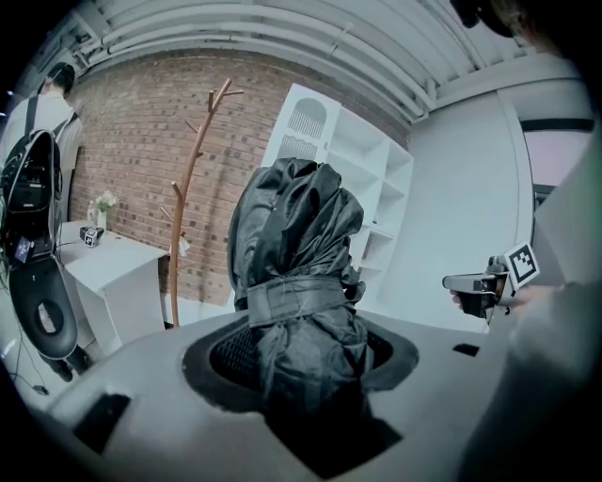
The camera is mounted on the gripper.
Prompt: Estimate how far the point @ 296,273 lies from the spot at pixel 284,239 in the physical scene.
Response: 2.1 cm.

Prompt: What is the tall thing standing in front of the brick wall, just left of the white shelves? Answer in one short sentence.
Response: It is a wooden coat rack with branching pegs.

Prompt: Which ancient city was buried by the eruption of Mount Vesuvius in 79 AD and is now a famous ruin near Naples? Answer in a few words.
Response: Pompeii, in Italy

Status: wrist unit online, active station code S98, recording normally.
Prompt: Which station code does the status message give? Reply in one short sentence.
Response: The active station code is S98.

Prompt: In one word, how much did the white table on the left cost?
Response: Unknown

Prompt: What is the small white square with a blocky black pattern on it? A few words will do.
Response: A square visual marker tag

